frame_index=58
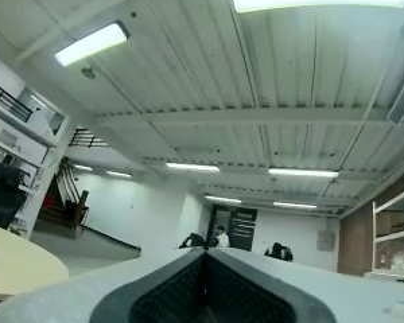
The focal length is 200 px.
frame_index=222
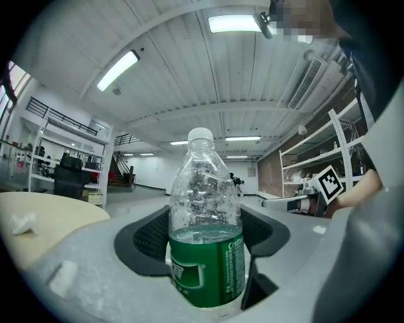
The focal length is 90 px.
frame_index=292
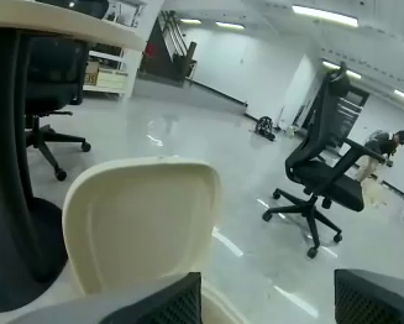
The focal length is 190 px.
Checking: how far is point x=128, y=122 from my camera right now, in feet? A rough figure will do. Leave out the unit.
7
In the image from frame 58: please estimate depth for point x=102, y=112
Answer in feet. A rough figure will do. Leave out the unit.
13
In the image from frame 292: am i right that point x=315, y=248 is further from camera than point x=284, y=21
No
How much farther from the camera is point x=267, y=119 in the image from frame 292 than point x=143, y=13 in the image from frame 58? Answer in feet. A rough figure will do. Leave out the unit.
7
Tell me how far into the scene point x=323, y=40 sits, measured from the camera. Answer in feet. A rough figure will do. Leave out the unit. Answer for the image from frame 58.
5
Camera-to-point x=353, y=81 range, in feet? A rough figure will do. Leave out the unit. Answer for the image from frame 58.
6
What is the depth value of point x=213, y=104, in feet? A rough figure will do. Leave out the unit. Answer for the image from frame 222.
7
